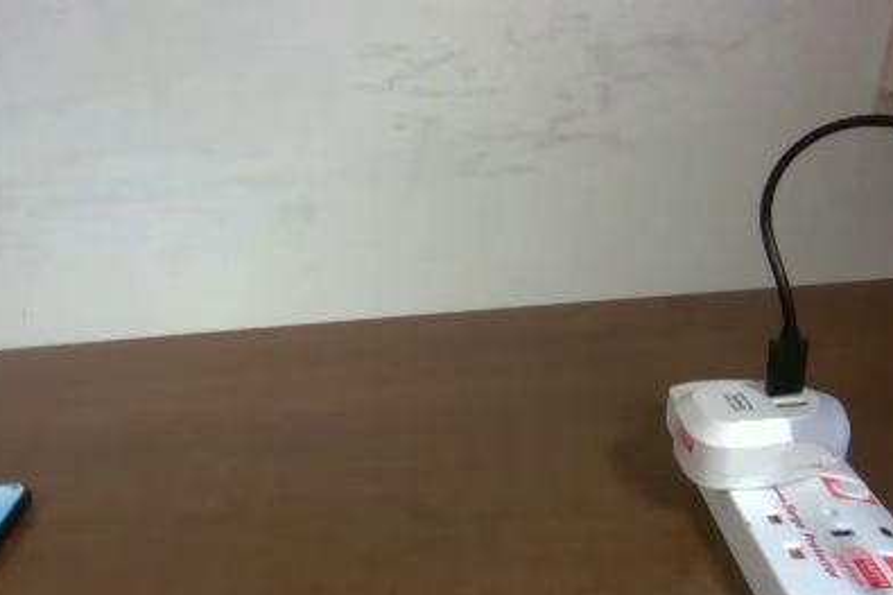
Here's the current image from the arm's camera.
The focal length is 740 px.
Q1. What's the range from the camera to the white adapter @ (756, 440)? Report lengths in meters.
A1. 0.326 m

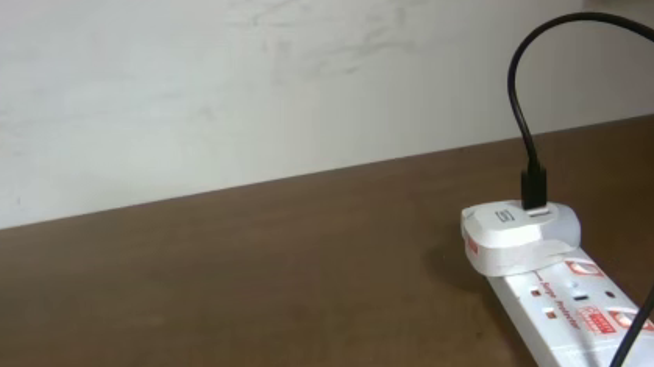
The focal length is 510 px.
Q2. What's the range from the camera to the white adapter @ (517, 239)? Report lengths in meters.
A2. 0.331 m

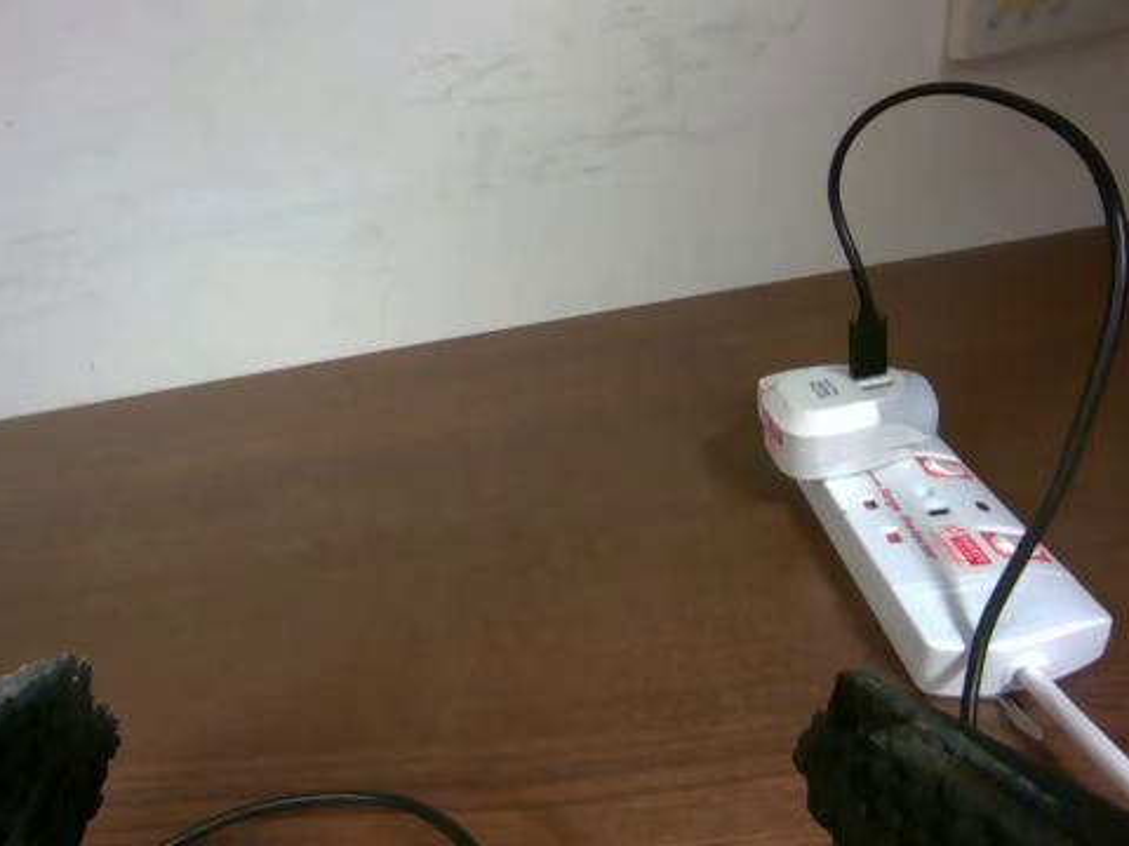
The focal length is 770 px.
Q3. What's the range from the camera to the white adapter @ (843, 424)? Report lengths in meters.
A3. 0.331 m

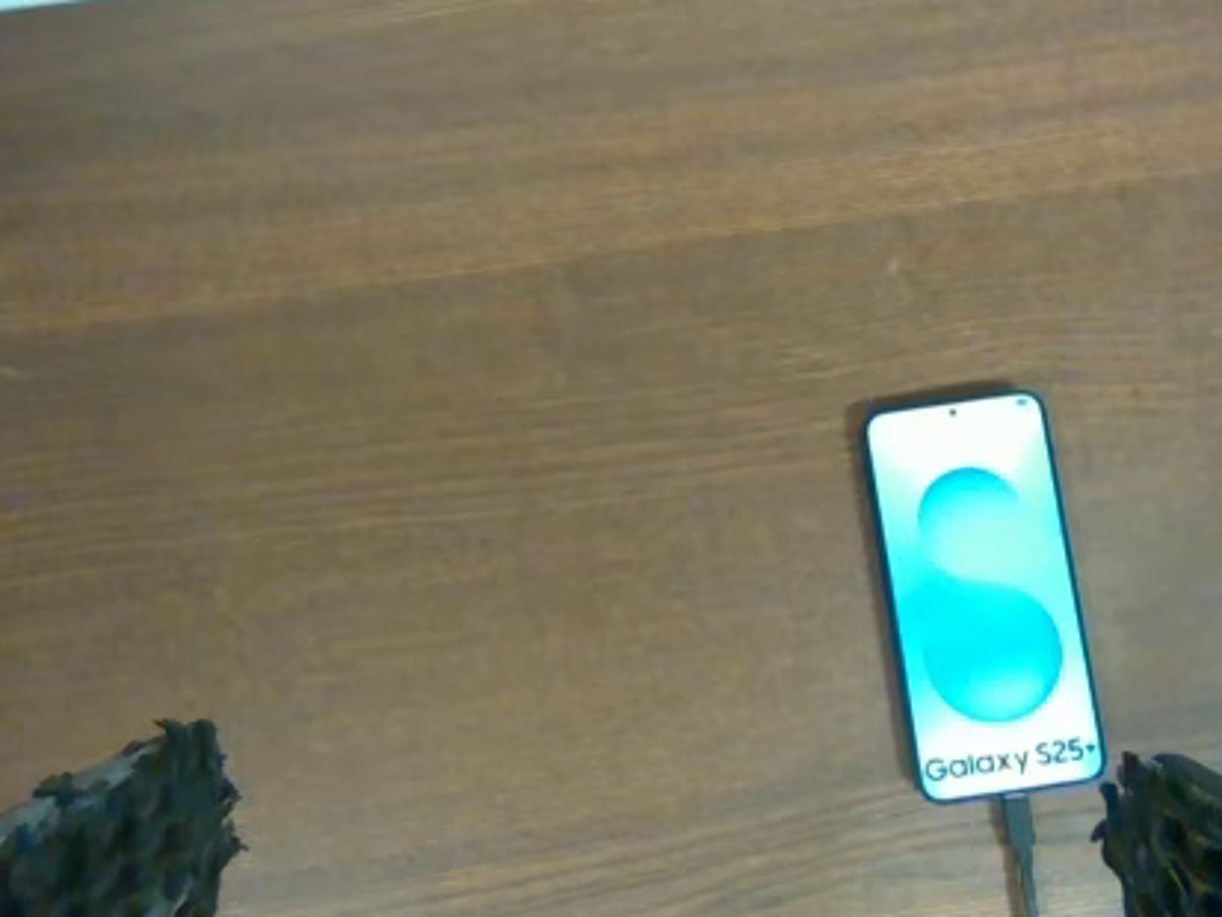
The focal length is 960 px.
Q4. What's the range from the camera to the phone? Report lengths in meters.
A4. 0.395 m

